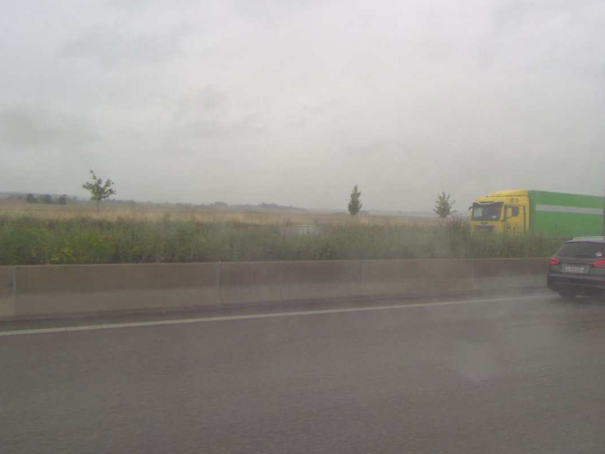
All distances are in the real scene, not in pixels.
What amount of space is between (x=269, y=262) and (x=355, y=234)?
285cm

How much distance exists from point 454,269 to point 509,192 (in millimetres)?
22545

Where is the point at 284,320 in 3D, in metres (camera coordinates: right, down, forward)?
(-0.26, 1.33, 8.25)

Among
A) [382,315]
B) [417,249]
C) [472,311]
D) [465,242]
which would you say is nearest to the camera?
[382,315]

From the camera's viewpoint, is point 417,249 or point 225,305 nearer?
point 225,305

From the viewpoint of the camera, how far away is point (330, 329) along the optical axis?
314 inches

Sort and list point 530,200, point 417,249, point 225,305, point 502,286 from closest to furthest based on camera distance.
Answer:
point 225,305 < point 502,286 < point 417,249 < point 530,200

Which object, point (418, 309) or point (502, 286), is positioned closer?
point (418, 309)

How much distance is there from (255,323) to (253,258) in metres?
3.18

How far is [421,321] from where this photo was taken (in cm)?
863

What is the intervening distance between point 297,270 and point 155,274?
304 cm

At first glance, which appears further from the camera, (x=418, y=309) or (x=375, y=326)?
(x=418, y=309)

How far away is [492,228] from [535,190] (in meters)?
21.3

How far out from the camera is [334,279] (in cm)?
1213

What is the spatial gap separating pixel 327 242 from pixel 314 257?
3.57 feet

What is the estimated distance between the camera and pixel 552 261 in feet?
36.0

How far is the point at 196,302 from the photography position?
1035 centimetres

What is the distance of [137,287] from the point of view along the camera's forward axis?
9957 millimetres

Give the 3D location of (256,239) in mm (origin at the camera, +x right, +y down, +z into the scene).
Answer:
(-963, 251, 11649)

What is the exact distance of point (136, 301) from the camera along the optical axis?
979cm

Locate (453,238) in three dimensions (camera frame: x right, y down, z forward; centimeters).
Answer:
(397, 28, 1478)

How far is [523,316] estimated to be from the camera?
1127 cm

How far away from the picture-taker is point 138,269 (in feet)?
32.7
